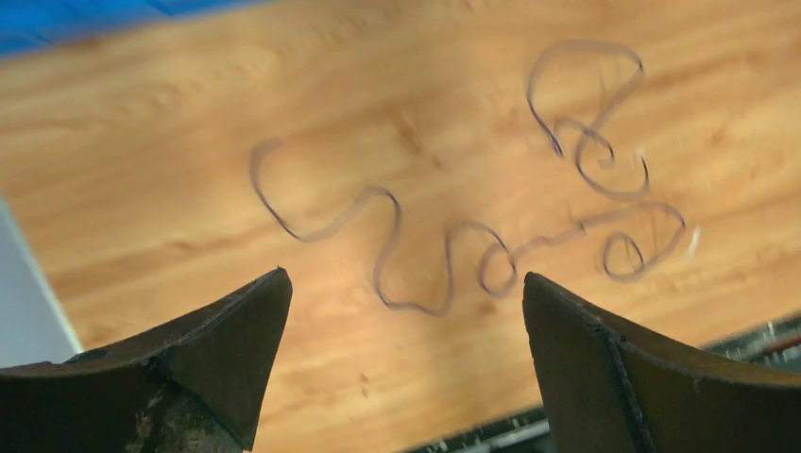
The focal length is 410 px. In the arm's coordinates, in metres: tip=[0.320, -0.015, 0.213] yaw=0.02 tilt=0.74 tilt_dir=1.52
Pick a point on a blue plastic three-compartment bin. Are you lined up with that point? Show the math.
Blue plastic three-compartment bin: pixel (40, 23)
Where the gripper would land if it went straight down: (387, 212)
Offset right in the image ≈ -0.224 m
Offset up in the image ≈ 0.125 m
Image right, in the arm's axes = (cos(yaw), sin(yaw)) = (cos(0.02), sin(0.02)) = (1.000, 0.020)
Image up, in the arm's axes = (-sin(yaw), cos(yaw)) = (-0.020, 1.000)
Move = offset right × image right + offset up × image up = -0.224 × (1.000, 0.020) + 0.125 × (-0.020, 1.000) = (-0.227, 0.121) m
Goal = tip + move = (0.320, -0.015) + (-0.227, 0.121) = (0.093, 0.106) m
Length of the move = √((-0.227)² + 0.121²) = 0.257 m
Lined up (within 0.02 m)? 0.257 ≥ 0.02, so no
